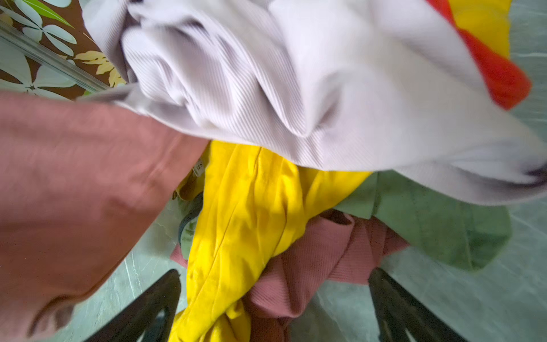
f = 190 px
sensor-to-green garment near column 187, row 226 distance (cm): 18.7
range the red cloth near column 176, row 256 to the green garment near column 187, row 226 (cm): 7.2
